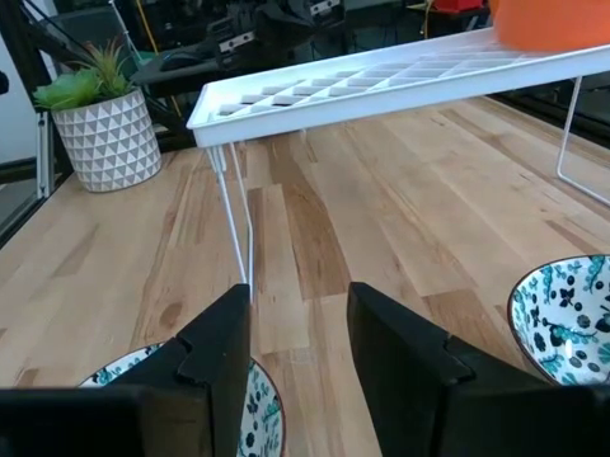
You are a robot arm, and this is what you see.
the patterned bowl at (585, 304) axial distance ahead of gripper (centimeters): 11
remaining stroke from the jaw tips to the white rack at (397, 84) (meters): 0.20
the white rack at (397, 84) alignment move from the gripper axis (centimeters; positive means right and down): (8, -5)
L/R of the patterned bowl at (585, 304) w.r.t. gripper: right
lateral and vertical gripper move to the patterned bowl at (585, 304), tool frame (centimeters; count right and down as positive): (17, 7)
